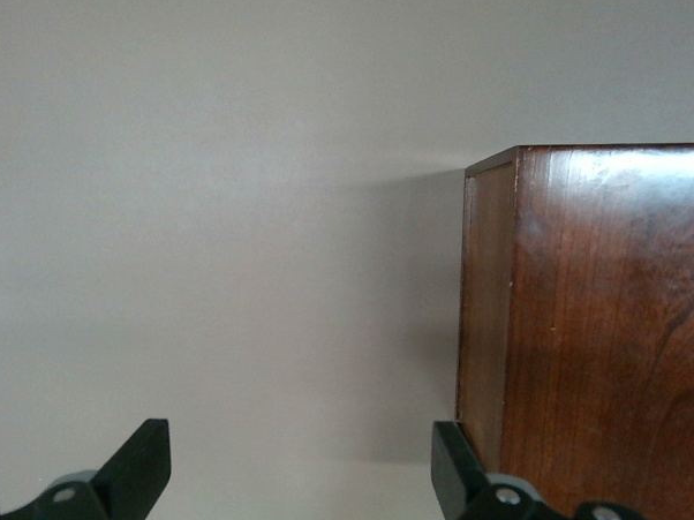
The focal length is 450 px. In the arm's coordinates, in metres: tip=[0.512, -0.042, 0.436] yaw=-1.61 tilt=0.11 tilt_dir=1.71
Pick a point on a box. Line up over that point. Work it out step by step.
Box: pixel (585, 329)
Going straight down, the gripper lands at: (355, 286)
Error right in the picture ≈ 0.201 m
Error up in the picture ≈ -0.008 m
Picture right, in the arm's axes = (cos(yaw), sin(yaw)) = (cos(-1.61), sin(-1.61)) = (-0.039, -0.999)
Picture up, in the arm's axes = (-sin(yaw), cos(yaw)) = (0.999, -0.039)
Move = error right × picture right + error up × picture up = 0.201 × (-0.039, -0.999) + (-0.008) × (0.999, -0.039) = (-0.016, -0.200) m
New position = tip + move = (0.512, -0.042) + (-0.016, -0.200) = (0.496, -0.242) m
Length of the move = √((-0.016)² + (-0.200)²) = 0.201 m
Lined up before moving (within 0.02 m)? 0.201 ≥ 0.02, so no
